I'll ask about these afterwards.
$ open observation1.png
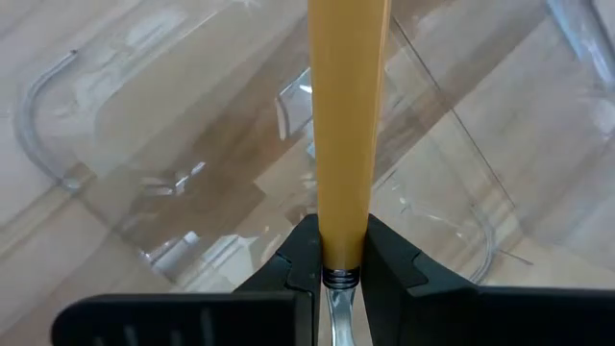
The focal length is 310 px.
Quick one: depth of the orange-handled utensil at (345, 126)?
Around 7.4 centimetres.
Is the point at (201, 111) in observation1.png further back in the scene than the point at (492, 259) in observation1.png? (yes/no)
No.
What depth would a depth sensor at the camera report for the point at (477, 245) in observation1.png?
It's roughly 19.1 centimetres from the lens.
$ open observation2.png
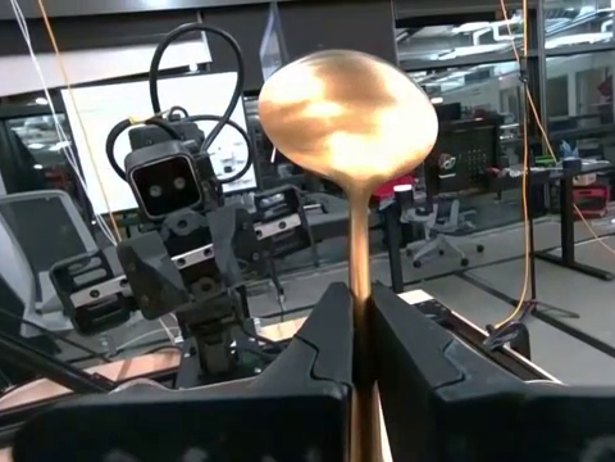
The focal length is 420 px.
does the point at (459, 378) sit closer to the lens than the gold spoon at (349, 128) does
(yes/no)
Yes.
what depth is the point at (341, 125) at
Around 11.4 centimetres.
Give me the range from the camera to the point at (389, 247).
It's roughly 272.1 centimetres from the lens.
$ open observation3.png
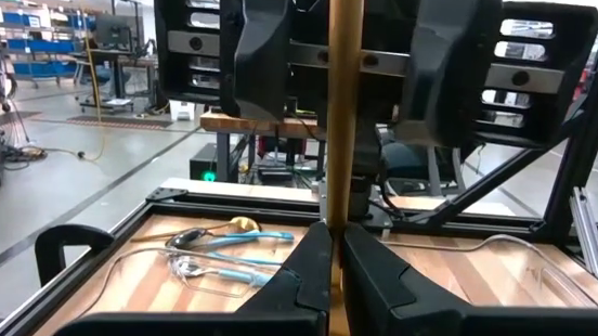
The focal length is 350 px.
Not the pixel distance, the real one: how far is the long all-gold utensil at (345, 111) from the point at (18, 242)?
Straight line: 258.5 centimetres.
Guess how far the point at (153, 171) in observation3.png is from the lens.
Roughly 327.0 centimetres.
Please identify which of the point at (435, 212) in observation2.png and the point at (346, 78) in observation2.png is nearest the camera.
It's the point at (346, 78) in observation2.png.
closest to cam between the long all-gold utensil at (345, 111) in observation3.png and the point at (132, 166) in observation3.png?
The long all-gold utensil at (345, 111) in observation3.png is nearer.
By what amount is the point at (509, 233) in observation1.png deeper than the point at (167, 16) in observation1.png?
That's about 6.3 centimetres.
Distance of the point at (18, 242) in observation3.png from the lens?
Somewhere near 203.0 centimetres.
